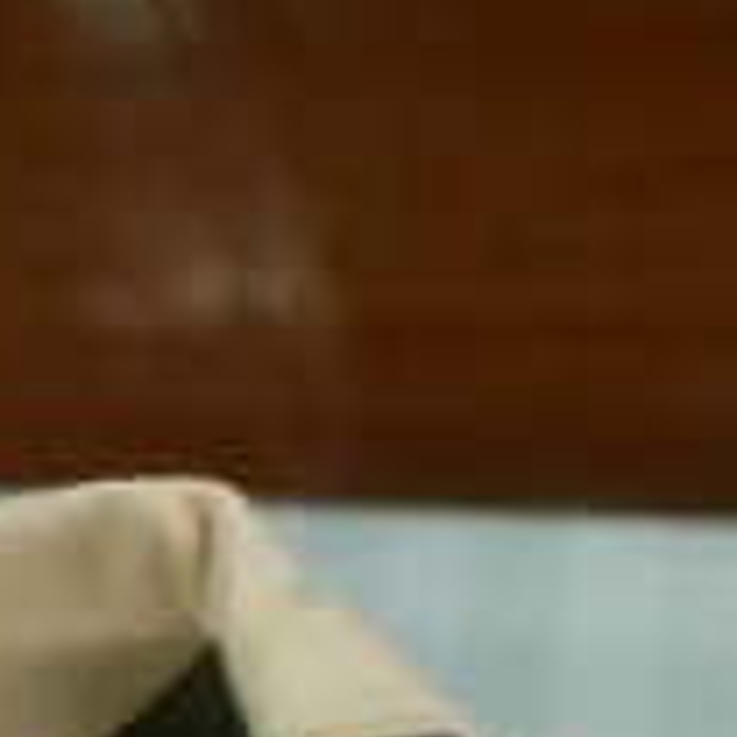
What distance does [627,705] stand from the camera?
63.2cm

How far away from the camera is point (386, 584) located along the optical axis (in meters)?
0.684

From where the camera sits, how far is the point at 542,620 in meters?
0.663

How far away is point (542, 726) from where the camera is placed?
24.82 inches

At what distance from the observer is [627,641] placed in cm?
65.0

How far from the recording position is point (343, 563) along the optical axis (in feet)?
2.279

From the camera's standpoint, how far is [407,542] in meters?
0.697

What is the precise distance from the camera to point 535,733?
0.629 m

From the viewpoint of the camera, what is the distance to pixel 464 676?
0.649m
